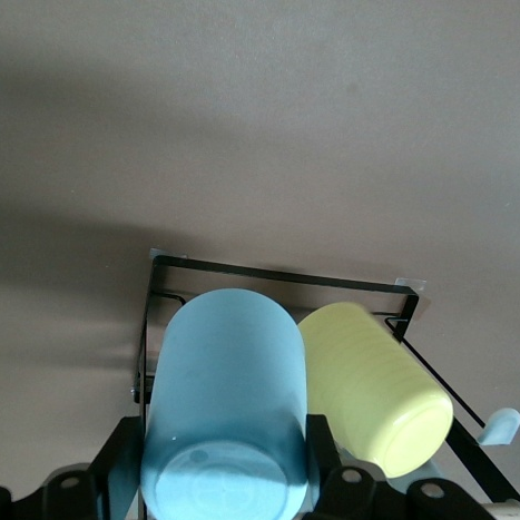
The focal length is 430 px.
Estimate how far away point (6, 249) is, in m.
0.294
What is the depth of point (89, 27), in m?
0.248
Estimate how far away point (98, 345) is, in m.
0.344
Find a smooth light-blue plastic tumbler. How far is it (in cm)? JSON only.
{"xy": [224, 442], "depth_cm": 12.9}
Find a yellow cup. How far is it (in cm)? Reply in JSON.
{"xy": [390, 414], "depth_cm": 21.1}
